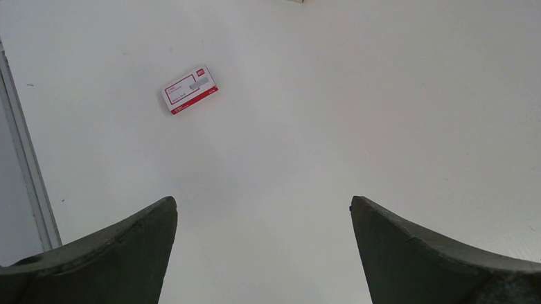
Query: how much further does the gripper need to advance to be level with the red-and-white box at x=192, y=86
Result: 24.5 cm.
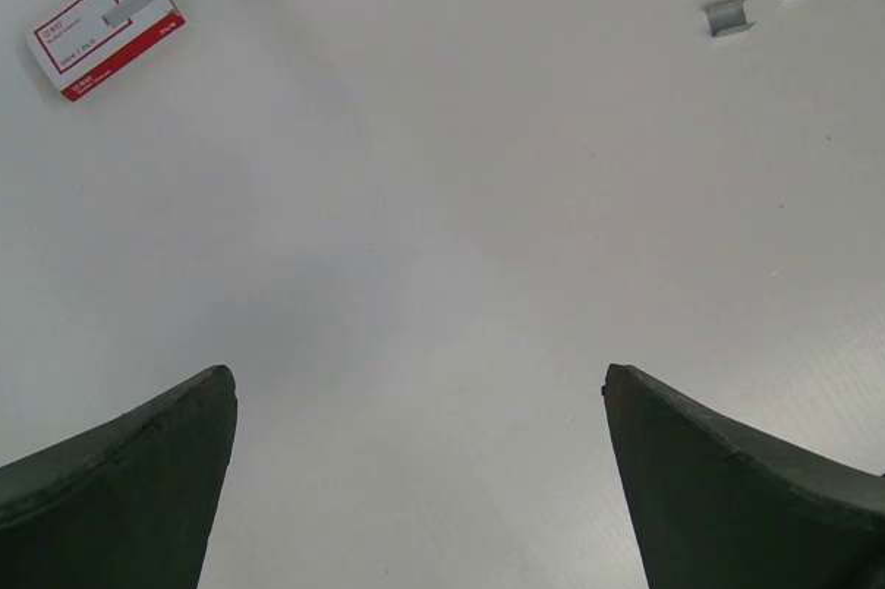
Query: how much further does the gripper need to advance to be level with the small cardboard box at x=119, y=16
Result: 21.4 cm.
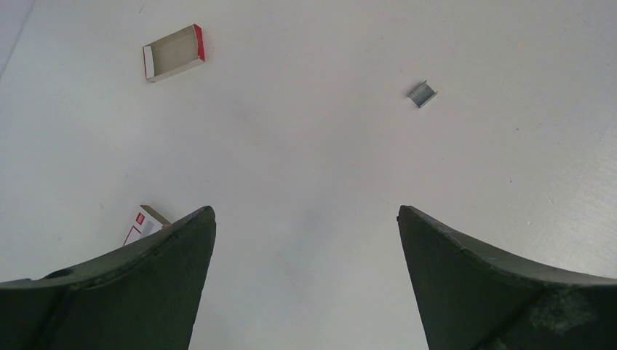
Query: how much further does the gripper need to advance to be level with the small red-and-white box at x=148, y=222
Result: 7.7 cm.
